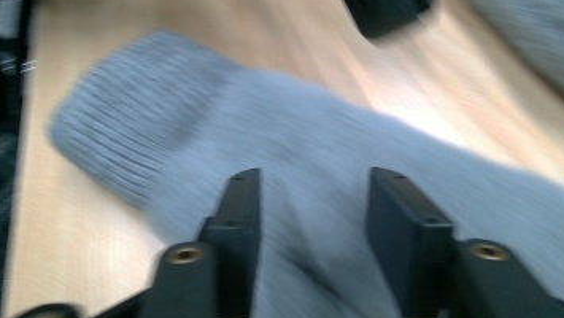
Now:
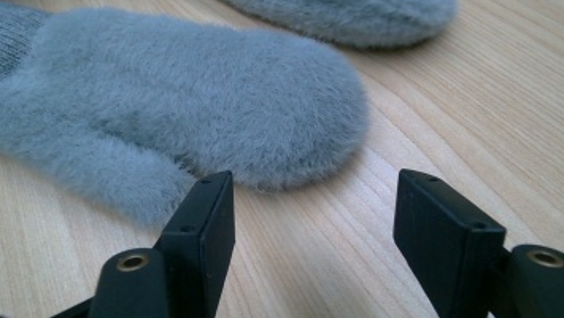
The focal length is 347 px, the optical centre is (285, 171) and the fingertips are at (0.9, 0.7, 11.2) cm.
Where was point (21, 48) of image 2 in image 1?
[203, 112]
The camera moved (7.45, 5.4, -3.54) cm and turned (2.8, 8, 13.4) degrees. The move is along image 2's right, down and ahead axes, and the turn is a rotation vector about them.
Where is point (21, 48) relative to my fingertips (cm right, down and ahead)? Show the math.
In image 1: (203, 112)
Lens distortion: small
Without the rotation = (203, 112) rotated by (-2.8, -8, -13.4) degrees = (141, 154)
Parallax in x = 141 - 21 = 120 px
Pixels from centre = 141 - 285 = -144 px
Depth = (focal length × move right - pixels from centre × move ahead) / parallax = (347 × 7.45 - (-144) × (-3.54)) / 120 = (2585.15 - 509.76) / 120 = 2075.39 / 120 = 17.3 cm
Right of the camera ≈ -13.3 cm
Down from the camera ≈ -6.2 cm
Offset = (right, down, depth) - fingertips = (-13.3, -6.2, 17.3) - (0.9, 0.7, 11.2) = (-14.2, -6.9, 6.1) cm
Between the fingers? no
